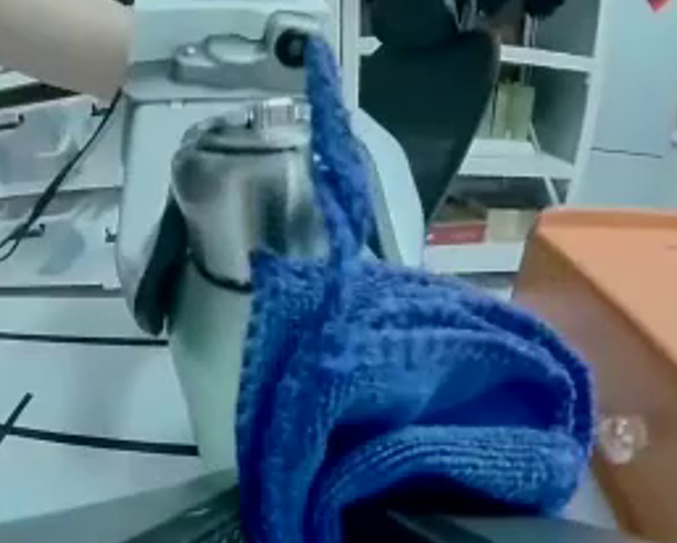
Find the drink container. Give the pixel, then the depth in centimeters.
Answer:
[206, 259], 10.2 centimeters

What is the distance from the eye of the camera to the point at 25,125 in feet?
3.804

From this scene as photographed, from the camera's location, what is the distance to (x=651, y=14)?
1211 millimetres

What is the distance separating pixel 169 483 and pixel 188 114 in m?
0.155

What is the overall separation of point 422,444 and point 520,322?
4.0 centimetres

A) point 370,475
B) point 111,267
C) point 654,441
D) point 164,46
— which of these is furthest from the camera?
point 111,267

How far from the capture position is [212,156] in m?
0.088

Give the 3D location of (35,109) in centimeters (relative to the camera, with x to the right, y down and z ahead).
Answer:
(-105.8, -57.3, 113.2)

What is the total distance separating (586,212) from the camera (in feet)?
0.698

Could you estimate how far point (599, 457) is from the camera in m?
0.152

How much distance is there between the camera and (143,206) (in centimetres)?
11.8

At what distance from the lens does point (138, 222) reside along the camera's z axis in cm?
11.4

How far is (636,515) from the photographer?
0.124 m

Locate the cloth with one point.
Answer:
(388, 383)

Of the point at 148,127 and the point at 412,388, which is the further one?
the point at 148,127

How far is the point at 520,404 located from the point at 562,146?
1.770 meters

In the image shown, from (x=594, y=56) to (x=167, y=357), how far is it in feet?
5.635

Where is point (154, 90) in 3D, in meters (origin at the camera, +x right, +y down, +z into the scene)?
(-0.076, -0.075, 0.148)

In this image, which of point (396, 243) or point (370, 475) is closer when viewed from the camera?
point (370, 475)
